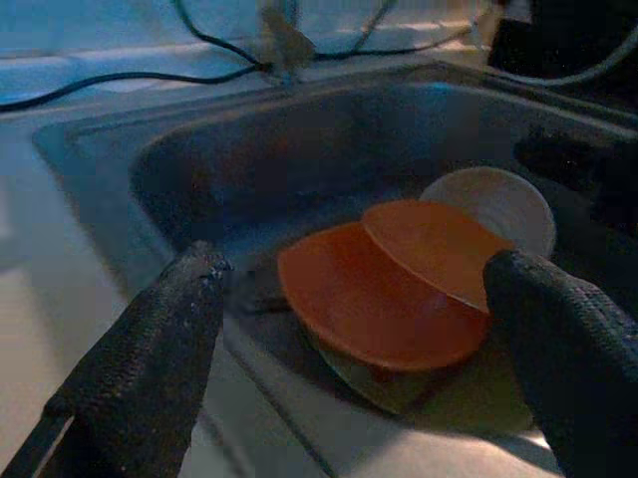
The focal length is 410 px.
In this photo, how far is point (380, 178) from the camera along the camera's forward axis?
1.786 ft

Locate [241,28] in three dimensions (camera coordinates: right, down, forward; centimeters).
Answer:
(-8.6, -23.1, 43.5)

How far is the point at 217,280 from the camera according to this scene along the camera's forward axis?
89 millimetres

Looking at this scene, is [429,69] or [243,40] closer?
[243,40]

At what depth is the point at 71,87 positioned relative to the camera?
0.360 metres

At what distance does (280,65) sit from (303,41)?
4.1 cm

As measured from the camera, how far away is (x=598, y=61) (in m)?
0.483

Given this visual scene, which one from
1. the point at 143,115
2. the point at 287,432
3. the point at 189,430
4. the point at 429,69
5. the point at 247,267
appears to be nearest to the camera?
the point at 189,430

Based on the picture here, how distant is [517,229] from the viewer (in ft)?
1.574

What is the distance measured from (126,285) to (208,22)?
328 mm

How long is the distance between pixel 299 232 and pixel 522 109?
311 millimetres

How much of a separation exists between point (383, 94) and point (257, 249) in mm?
240

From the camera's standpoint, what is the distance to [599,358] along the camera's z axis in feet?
0.212

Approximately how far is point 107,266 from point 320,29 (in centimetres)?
43.4

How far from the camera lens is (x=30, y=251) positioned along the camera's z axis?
0.209m

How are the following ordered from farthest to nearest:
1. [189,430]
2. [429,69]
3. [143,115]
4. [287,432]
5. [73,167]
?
[429,69] > [143,115] > [73,167] > [287,432] > [189,430]

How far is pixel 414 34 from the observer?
24.64 inches

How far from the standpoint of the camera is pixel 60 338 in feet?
0.568

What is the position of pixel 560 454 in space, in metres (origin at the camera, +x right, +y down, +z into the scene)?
(0.043, 0.039, 0.073)

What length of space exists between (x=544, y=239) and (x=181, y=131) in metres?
0.391

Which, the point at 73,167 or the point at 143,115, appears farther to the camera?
the point at 143,115

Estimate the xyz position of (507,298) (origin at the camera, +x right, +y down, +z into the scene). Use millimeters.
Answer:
(42, 13, 90)

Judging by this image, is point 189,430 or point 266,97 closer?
point 189,430
